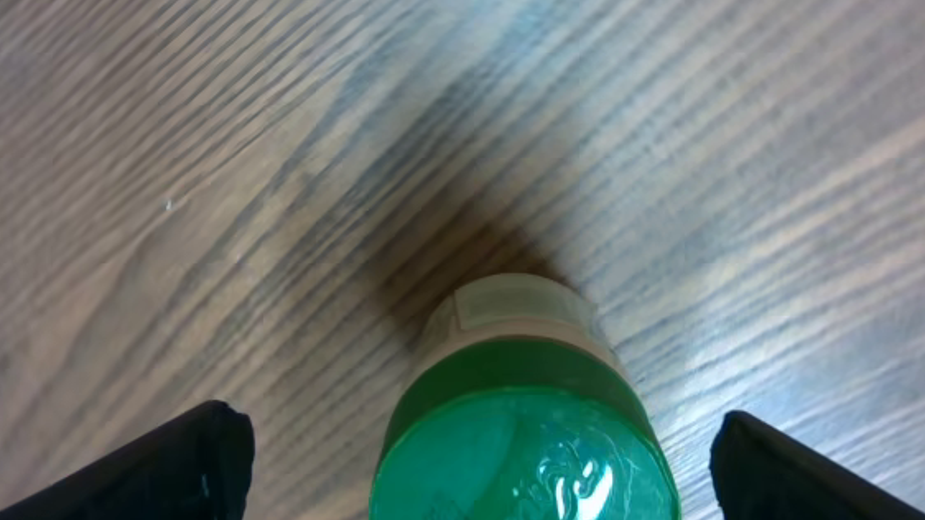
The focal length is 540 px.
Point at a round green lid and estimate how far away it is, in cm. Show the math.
Pixel: (524, 464)
Edges: (381, 463), (662, 463)
Span in pixels = 662 − 381 = 281 px
Actual span ≈ 5.9 cm
Depth = focal length × actual span / span in pixels = 540 × 5.9 / 281 = 11.3 cm
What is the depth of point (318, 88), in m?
0.17
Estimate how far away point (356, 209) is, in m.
0.18
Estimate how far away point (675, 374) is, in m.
0.19
